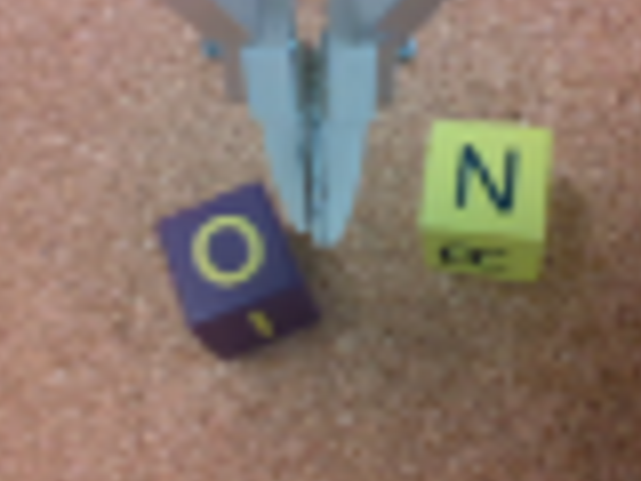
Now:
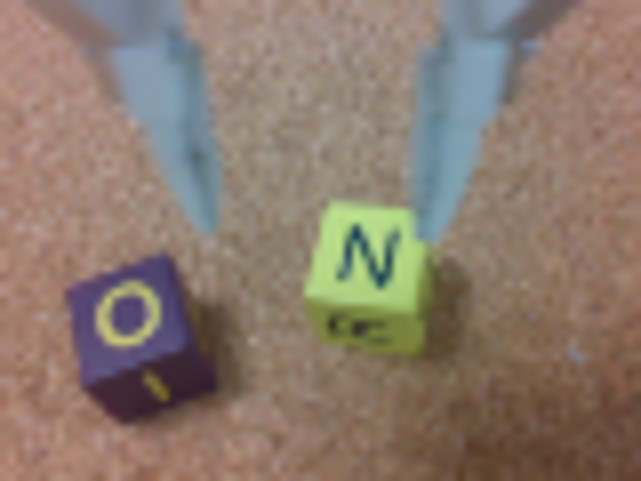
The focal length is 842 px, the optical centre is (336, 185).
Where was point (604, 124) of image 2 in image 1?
out of view
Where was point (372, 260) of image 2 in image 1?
[492, 185]
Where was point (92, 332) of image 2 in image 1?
[189, 269]
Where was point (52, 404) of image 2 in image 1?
[146, 340]
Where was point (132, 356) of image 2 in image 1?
[236, 294]
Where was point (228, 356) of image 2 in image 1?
[328, 287]
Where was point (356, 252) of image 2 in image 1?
[473, 177]
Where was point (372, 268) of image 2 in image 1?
[493, 194]
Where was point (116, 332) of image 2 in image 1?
[215, 269]
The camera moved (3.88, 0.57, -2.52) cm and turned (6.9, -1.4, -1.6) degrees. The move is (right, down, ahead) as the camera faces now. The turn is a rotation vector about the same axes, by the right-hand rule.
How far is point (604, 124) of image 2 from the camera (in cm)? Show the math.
Match in image 1: out of view, so can't triangulate
Estimated depth ≈ 31.5 cm
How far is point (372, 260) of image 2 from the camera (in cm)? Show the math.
Match in image 1: (492, 185)
Lens distortion: small
Without the rotation = (492, 185) rotated by (-6.9, 1.4, 1.6) degrees = (513, 292)
Parallax in x = 513 - 372 = 141 px
Pixels from centre = 513 - 336 = 177 px
Depth = (focal length * move right - pixels from centre * move ahead) / parallax = (842 * 3.88 - 177 * (-2.52)) / 141 = (3266.96 - (-446.04)) / 141 = 3713 / 141 = 26.3 cm
